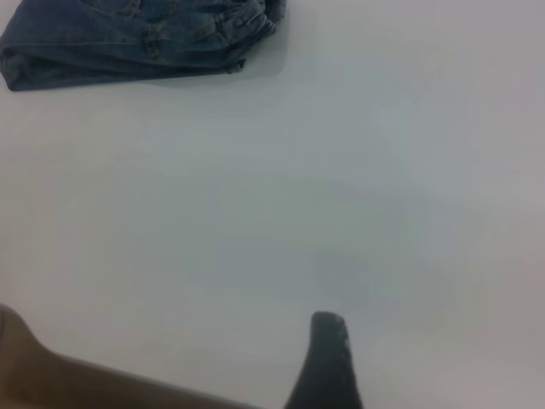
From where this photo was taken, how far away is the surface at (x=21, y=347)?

The z-distance from the camera to the surface at (x=21, y=347) is 40.5cm.

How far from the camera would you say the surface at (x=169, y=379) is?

The surface at (x=169, y=379) has a depth from the camera of 39.0cm.

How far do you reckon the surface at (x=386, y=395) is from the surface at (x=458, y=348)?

The vector from the surface at (x=386, y=395) to the surface at (x=458, y=348) has a length of 6.9cm.

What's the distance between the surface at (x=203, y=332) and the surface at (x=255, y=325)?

In the real scene, the surface at (x=203, y=332) and the surface at (x=255, y=325) are separated by 4.2cm, point to point.

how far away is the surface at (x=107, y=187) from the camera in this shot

The z-distance from the camera to the surface at (x=107, y=187) is 47.1cm.

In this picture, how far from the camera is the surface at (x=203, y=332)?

Along the camera's viewing axis, the surface at (x=203, y=332) is 40.8cm out.

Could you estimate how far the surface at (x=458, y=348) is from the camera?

In this image, the depth of the surface at (x=458, y=348) is roughly 39.9cm.

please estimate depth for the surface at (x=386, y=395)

Along the camera's viewing axis, the surface at (x=386, y=395) is 38.1cm out.

